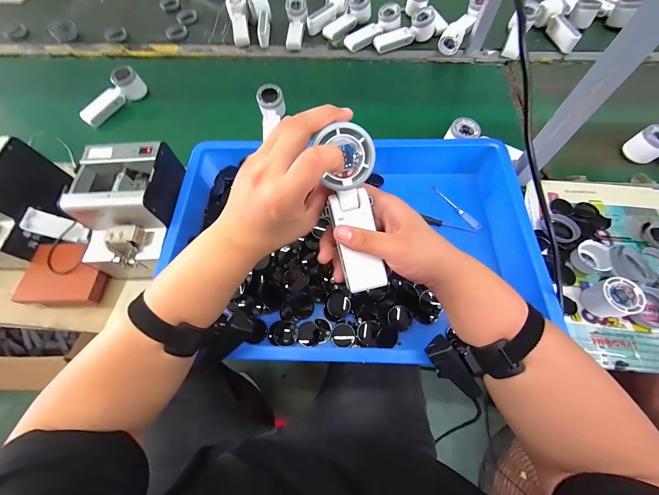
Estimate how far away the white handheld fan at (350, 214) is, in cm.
27.5
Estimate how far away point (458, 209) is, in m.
0.522
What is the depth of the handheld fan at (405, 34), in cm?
76.0
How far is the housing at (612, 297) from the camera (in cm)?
42.7
